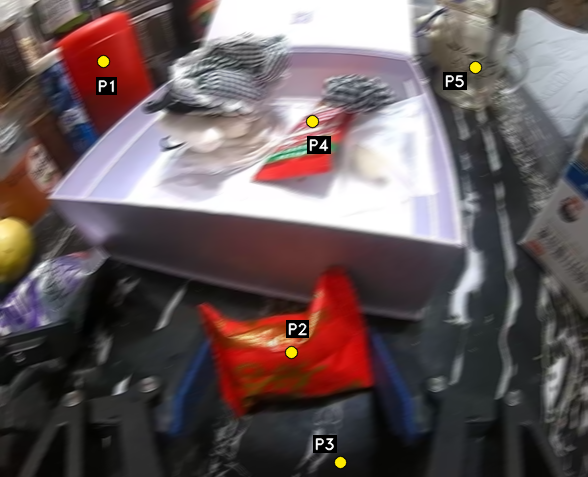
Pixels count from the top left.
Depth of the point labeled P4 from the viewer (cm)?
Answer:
Around 20.4 centimetres.
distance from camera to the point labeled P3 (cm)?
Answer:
Around 8.8 centimetres.
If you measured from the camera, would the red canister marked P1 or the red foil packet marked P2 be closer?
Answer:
The red foil packet.
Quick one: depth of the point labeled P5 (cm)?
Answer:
Around 21.4 centimetres.
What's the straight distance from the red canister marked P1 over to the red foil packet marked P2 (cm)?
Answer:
Around 30.8 centimetres.
